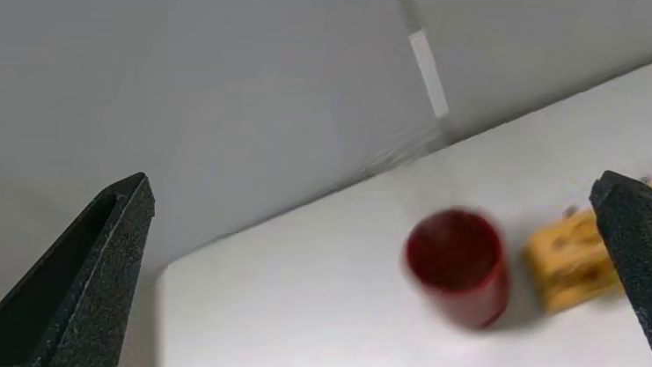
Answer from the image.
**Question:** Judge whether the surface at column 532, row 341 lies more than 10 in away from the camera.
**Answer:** Yep

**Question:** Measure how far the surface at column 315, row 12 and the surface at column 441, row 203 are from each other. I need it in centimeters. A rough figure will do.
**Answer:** 23 cm

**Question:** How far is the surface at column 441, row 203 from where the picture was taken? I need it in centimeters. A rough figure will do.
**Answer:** 59 cm

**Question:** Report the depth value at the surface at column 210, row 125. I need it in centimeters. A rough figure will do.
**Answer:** 56 cm

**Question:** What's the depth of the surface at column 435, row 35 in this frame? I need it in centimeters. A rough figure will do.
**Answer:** 53 cm

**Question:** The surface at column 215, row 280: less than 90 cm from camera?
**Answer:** Yep

